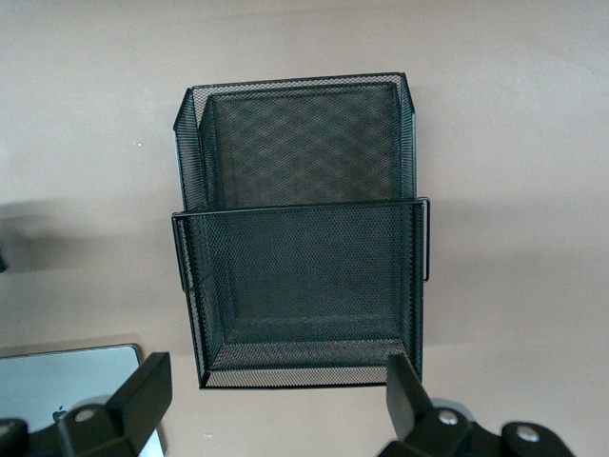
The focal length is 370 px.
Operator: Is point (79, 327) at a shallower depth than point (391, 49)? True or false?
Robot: false
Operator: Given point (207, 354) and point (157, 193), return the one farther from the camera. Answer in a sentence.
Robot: Looking at point (207, 354) and point (157, 193), the one further back is point (157, 193).
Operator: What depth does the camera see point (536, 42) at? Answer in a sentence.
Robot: The distance from the camera to point (536, 42) is 455 mm.
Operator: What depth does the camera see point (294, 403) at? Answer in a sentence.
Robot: The photo places point (294, 403) at a depth of 583 mm.
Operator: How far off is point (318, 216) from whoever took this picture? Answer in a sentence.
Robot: Along the camera's viewing axis, point (318, 216) is 507 mm out.
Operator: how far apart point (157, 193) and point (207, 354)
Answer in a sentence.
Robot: The estimated distance from point (207, 354) to point (157, 193) is 237 mm.
